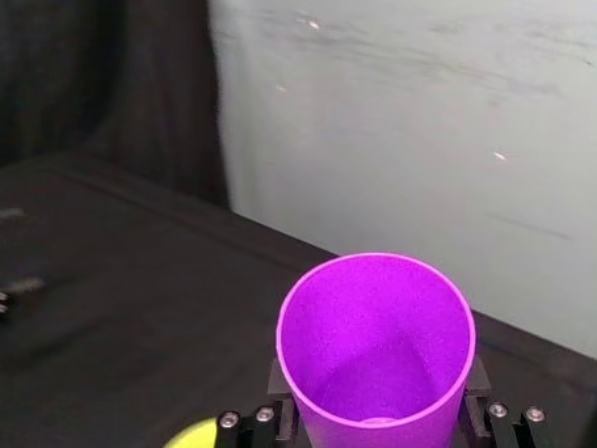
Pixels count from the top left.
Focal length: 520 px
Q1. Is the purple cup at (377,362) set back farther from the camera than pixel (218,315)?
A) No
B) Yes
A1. A

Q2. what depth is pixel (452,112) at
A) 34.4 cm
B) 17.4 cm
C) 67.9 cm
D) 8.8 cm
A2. C

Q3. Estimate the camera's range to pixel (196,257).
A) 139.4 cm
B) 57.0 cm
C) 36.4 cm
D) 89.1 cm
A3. B

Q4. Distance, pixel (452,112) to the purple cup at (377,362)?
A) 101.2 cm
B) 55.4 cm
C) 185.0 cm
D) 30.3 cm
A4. B

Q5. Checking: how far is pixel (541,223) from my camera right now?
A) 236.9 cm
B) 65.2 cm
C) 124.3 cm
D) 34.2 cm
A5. B

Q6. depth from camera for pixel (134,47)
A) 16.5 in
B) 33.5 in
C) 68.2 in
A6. B

